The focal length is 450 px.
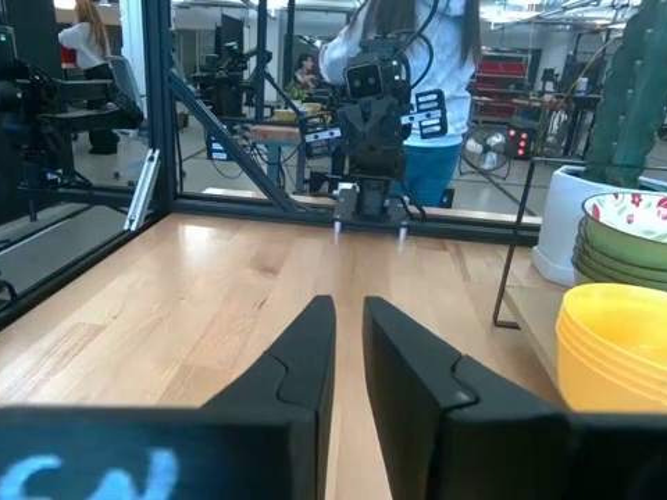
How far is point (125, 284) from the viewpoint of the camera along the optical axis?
0.501 metres

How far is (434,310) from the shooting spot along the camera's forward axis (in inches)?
19.48

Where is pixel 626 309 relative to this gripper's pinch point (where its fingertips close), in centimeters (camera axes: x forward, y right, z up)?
(21.1, 19.7, -2.2)

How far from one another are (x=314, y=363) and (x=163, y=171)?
2.512ft

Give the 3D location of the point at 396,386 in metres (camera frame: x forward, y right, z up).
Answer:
(0.080, 0.011, -0.024)

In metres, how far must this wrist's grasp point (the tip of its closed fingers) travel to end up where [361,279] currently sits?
0.449

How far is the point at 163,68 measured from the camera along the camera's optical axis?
70.5 centimetres

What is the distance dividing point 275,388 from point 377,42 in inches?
23.16

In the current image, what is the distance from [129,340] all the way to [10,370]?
0.094m

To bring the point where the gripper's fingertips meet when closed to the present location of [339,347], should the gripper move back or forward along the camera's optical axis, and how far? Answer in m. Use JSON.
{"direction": "forward", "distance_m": 0.305}

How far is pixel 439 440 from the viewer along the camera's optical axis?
0.063 m

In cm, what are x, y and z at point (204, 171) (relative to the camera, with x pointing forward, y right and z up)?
(85.0, -24.8, 15.1)

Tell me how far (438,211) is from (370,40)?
0.335 meters

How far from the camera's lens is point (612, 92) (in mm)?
562

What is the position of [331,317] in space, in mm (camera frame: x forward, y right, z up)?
(91, -1, -14)

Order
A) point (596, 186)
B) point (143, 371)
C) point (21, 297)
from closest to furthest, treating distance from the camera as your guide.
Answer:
point (143, 371) < point (21, 297) < point (596, 186)

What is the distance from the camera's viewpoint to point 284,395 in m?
0.060

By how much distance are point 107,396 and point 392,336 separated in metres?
0.316

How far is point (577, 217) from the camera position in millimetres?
573

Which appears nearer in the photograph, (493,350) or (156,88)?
(493,350)

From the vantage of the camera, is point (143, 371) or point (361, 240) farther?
point (361, 240)

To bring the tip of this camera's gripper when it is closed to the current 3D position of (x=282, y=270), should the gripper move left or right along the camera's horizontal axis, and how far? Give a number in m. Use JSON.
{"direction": "left", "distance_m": 0.068}

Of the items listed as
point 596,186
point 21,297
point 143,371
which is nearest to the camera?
point 143,371

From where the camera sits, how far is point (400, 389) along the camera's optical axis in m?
0.077

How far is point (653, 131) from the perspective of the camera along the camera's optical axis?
55.0 cm

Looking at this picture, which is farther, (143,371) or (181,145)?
(181,145)

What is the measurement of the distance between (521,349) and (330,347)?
0.404 meters
